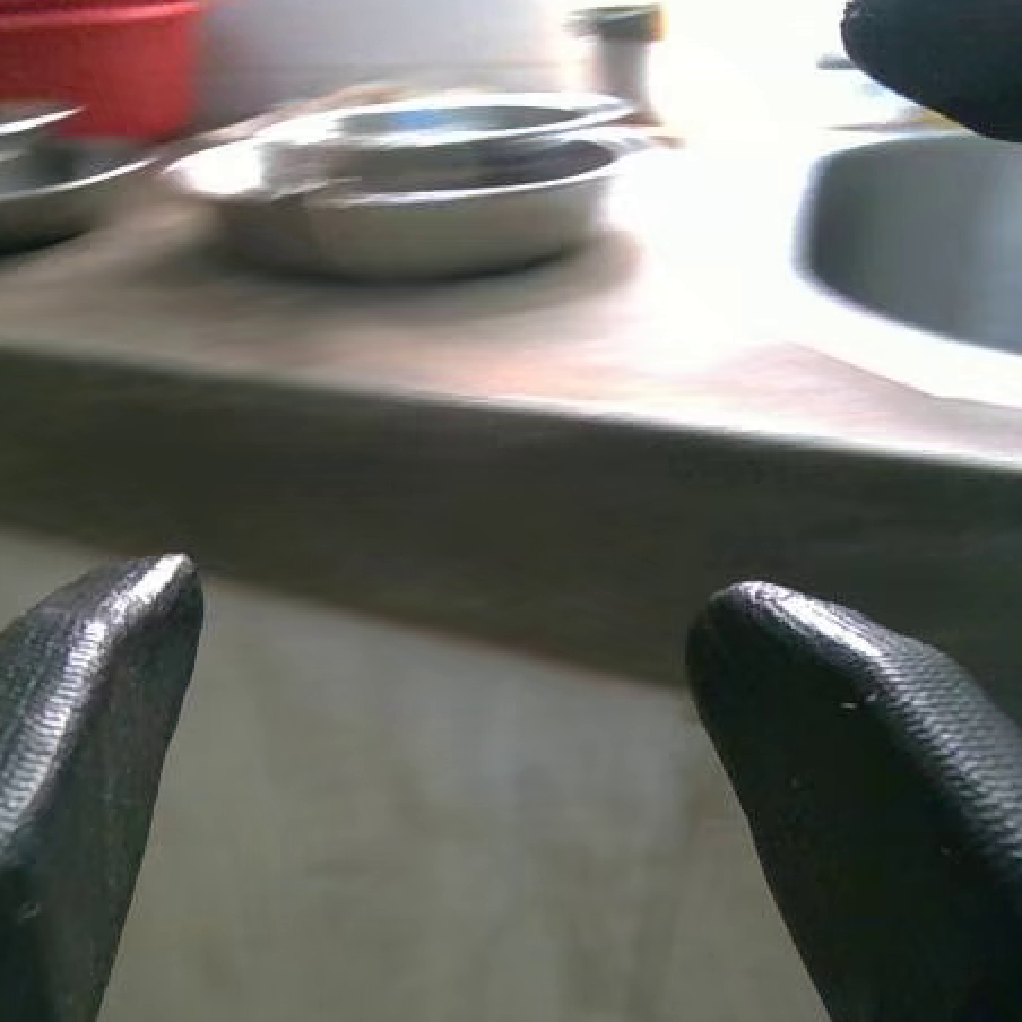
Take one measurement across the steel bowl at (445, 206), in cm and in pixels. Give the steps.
Real span ≈ 14.0 cm
Edge pixels: (216, 212), (603, 203)
Apparent span = √((603 - 216)² + (212 - 203)²) = 387 px
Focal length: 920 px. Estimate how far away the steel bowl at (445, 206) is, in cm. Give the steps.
Depth = focal length · real span / apparent span = 920 · 14.0 / 387 = 33.3 cm
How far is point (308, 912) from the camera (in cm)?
42.2
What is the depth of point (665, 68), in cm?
57.3
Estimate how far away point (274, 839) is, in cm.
40.6
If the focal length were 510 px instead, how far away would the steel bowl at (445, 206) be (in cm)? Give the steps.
Depth = focal length · real span / apparent span = 510 · 14.0 / 387 = 18.4 cm
